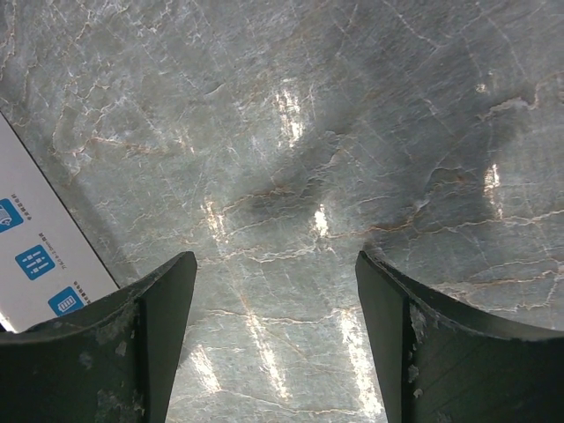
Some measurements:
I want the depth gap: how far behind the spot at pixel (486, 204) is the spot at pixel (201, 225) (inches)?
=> 2
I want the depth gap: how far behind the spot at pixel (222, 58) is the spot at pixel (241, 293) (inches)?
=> 2
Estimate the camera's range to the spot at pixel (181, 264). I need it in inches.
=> 5
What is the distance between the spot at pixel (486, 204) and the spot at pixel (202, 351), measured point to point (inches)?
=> 7
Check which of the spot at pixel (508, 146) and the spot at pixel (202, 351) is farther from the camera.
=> spot at pixel (202, 351)
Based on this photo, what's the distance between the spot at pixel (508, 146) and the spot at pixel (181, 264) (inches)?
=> 5
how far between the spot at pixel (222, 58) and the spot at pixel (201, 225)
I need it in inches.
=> 3
